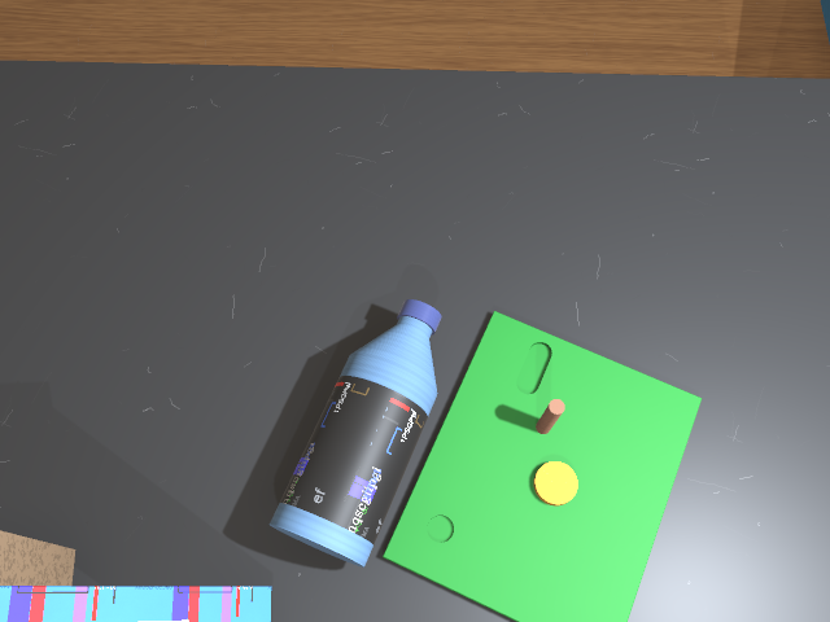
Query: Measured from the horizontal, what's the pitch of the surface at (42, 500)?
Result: about 0°
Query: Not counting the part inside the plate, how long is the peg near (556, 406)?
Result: about 58 mm
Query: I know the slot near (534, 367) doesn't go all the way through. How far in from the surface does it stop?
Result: about 5 mm
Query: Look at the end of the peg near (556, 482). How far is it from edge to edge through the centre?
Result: about 30 mm
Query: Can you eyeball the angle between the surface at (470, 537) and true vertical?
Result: about 90°
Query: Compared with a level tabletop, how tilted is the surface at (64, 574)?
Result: about 90°
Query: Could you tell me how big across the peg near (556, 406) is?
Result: about 11 mm
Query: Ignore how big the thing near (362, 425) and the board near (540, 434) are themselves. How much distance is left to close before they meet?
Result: about 15 mm
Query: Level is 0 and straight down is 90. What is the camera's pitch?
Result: about 68°
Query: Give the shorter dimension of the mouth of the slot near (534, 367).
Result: about 17 mm
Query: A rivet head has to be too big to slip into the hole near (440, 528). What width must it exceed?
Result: about 19 mm
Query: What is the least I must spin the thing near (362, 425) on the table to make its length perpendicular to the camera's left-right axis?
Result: about 21°
